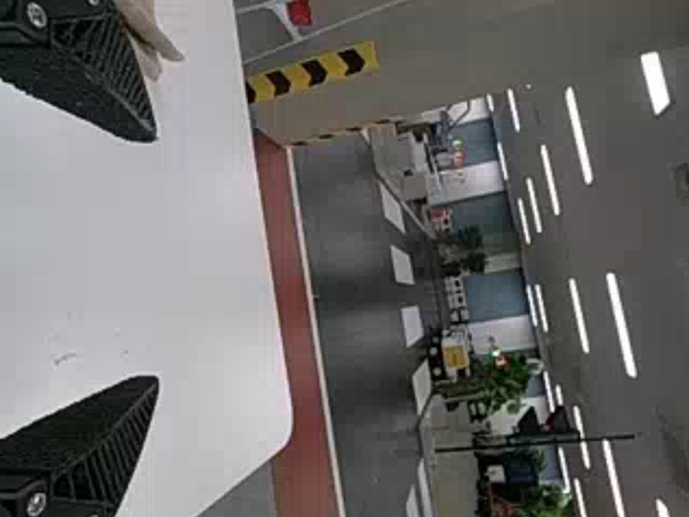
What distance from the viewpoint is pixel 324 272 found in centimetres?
357.6

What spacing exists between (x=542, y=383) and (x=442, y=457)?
16.477 ft

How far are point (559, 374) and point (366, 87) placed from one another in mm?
9593

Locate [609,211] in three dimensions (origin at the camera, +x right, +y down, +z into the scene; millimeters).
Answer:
(3091, -545, 5469)

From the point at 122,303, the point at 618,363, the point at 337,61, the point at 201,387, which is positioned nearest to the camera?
the point at 122,303

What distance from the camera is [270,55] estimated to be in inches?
90.43

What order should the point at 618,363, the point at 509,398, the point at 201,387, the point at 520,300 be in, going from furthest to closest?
the point at 520,300, the point at 509,398, the point at 618,363, the point at 201,387

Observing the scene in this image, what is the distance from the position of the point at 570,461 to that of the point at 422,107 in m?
9.921

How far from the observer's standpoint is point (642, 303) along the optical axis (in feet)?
16.241

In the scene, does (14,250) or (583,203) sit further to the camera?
(583,203)

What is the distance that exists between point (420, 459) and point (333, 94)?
201.65 inches

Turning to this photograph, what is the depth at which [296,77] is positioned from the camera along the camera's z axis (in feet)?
7.572

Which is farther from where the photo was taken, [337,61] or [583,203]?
[583,203]

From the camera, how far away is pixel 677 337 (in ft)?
13.903

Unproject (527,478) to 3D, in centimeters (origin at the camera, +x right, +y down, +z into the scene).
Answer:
(461.9, 558.4, 1188.6)

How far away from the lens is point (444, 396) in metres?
8.414

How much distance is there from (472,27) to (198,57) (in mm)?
1901

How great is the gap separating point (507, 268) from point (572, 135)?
5.224m

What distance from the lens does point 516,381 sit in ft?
28.733

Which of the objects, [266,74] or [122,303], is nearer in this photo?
[122,303]

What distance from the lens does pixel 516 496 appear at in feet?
38.938

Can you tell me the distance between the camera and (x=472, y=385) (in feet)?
28.045

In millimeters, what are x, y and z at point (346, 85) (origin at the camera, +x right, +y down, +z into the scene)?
(11, -888, 2416)
